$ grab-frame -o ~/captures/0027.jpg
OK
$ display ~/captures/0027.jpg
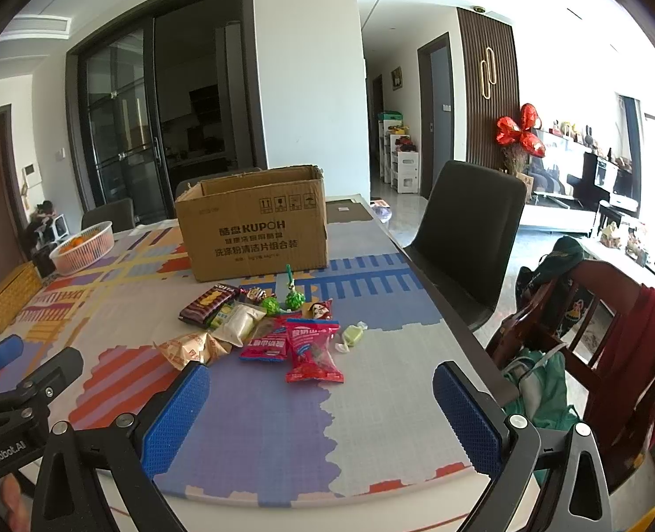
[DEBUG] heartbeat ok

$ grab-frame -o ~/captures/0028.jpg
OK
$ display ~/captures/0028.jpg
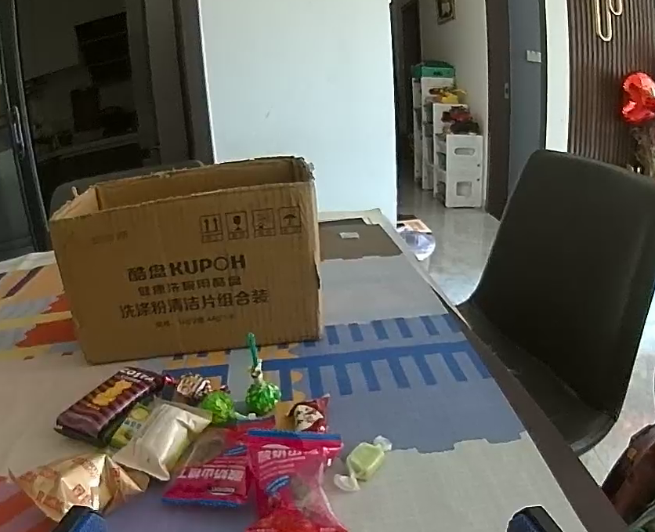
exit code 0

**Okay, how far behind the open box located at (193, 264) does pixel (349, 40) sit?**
Taking the open box located at (193, 264) as the reference, pixel (349, 40) is farther away by 105.6 centimetres.

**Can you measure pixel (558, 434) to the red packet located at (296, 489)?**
Going straight from pixel (558, 434) to the red packet located at (296, 489) covers 19.4 centimetres.

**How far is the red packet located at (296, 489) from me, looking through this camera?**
The depth of the red packet located at (296, 489) is 23.9 centimetres.

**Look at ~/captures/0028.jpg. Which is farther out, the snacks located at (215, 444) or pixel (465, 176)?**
Measured from the camera, the farther of the snacks located at (215, 444) and pixel (465, 176) is pixel (465, 176).

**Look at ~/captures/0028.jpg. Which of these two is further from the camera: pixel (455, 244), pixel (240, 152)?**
Of pixel (455, 244) and pixel (240, 152), the camera is farther from pixel (455, 244).

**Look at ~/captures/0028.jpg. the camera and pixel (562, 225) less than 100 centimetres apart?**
Yes.

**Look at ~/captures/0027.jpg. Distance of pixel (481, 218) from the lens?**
The range from the camera to pixel (481, 218) is 67.2 centimetres.

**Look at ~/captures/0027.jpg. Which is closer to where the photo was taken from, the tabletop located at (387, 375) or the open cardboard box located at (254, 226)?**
Checking the tabletop located at (387, 375) against the open cardboard box located at (254, 226), the one with less depth is the tabletop.

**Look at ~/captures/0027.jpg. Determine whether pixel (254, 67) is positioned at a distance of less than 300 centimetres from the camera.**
Yes.

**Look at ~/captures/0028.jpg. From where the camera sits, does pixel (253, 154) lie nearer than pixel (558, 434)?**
No.

